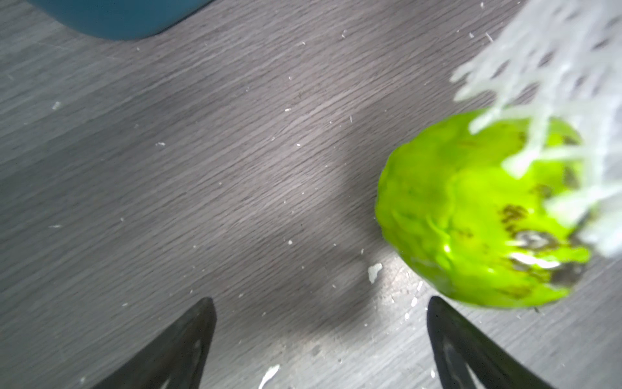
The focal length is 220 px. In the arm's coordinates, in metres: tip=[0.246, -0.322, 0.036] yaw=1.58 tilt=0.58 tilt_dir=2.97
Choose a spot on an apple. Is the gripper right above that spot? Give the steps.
Apple: at (471, 216)
Where the gripper would land: (311, 292)
Gap right in the picture ≈ 0.037 m
Gap up in the picture ≈ 0.040 m
Picture right, in the arm's axes = (cos(yaw), sin(yaw)) = (cos(1.58), sin(1.58)) = (-0.009, 1.000)
Picture up, in the arm's axes = (-sin(yaw), cos(yaw)) = (-1.000, -0.009)
Move = gap right × picture right + gap up × picture up = 0.037 × (-0.009, 1.000) + 0.040 × (-1.000, -0.009) = (-0.040, 0.037) m
Goal = tip + move = (0.246, -0.322) + (-0.040, 0.037) = (0.206, -0.285) m
Distance to move = √((-0.040)² + 0.037²) = 0.054 m
Lined up (within 0.02 m)? 0.054 ≥ 0.02, so no
